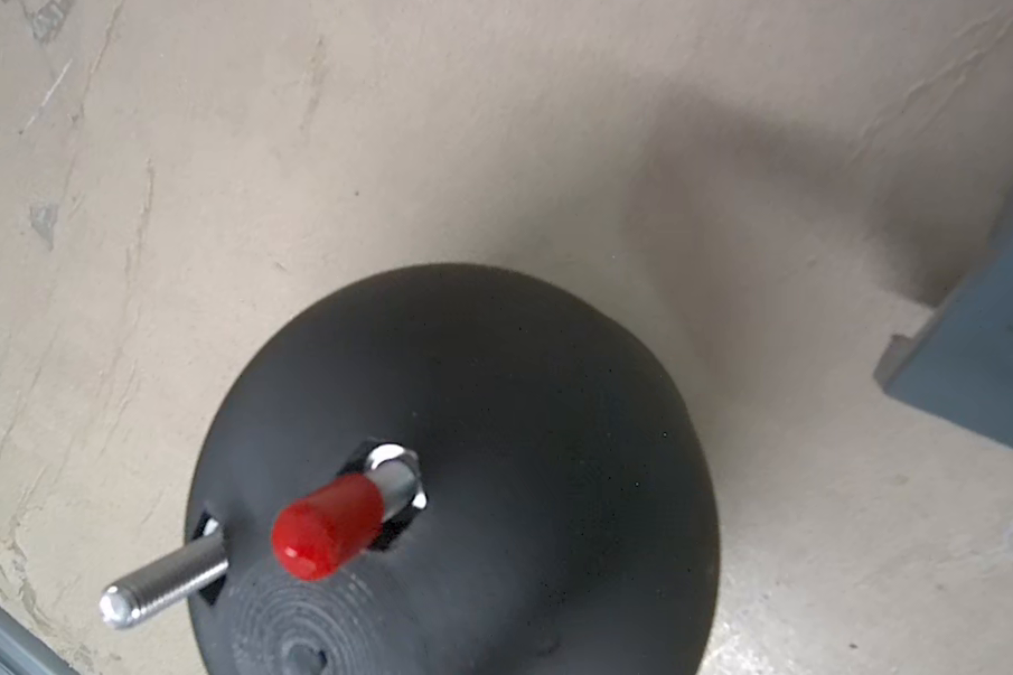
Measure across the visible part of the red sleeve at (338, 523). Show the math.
Actual span ≈ 1.8 cm
Edge pixels: (277, 557), (383, 500)
Span in the image = √((383 - 277)² + (557 - 500)²) = 120 px
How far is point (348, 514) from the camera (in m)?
0.11
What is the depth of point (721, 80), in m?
0.19
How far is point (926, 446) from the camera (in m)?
0.19
